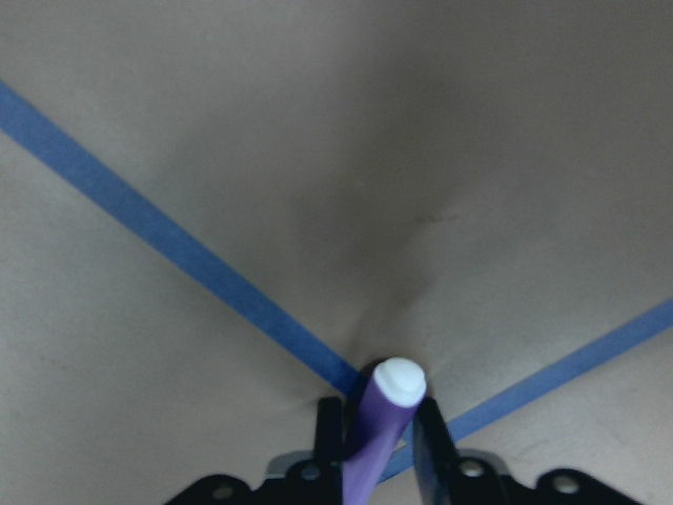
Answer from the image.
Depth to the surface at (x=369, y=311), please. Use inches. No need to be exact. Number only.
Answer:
5
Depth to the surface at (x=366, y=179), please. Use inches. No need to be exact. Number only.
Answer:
5
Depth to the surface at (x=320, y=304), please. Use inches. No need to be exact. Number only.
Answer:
5
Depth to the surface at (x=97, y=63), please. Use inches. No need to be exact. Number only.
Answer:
4
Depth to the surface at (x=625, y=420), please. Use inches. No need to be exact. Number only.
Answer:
6
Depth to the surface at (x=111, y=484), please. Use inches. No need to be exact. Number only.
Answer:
7
